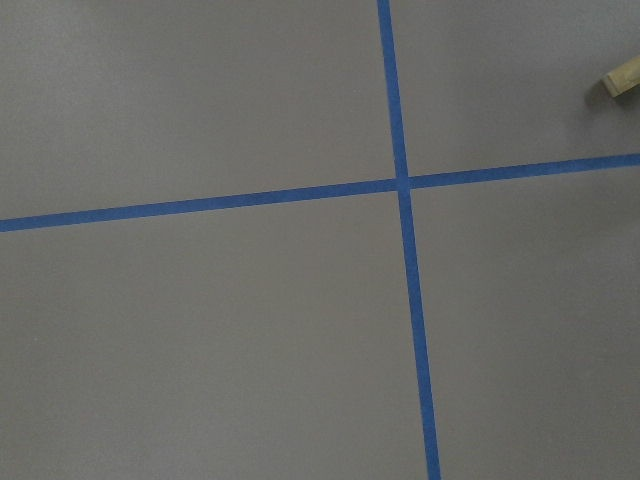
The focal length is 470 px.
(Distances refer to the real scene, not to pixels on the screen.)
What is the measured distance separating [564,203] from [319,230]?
0.196m

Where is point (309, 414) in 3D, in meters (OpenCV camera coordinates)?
(-0.009, 0.136, 0.369)

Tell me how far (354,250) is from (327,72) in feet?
0.481

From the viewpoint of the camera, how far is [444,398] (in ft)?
1.205

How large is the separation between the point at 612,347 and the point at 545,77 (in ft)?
0.726

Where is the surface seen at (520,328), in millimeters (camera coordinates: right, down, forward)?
(158, 68, 368)

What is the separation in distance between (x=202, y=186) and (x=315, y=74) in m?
0.130

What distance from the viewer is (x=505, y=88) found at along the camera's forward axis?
37.5cm

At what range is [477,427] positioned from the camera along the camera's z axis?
0.366 meters

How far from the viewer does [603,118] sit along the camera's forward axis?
1.219ft

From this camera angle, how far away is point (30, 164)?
384 mm

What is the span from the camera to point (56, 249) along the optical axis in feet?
1.248

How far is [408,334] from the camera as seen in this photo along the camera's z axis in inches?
14.56

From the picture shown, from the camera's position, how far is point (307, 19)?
38.1 cm

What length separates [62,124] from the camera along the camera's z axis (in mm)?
384

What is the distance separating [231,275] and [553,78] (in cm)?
30.4

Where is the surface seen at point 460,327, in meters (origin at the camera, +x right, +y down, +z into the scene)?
(0.111, 0.067, 0.369)

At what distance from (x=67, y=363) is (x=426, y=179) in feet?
1.071
